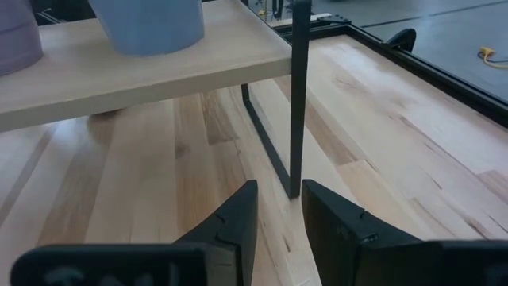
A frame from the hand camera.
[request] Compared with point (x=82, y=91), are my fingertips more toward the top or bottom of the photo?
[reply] Bottom.
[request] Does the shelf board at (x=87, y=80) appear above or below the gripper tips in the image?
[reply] Above.
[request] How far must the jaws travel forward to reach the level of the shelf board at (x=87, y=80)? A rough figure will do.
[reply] 7 cm.
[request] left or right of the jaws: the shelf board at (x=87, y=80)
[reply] Left.
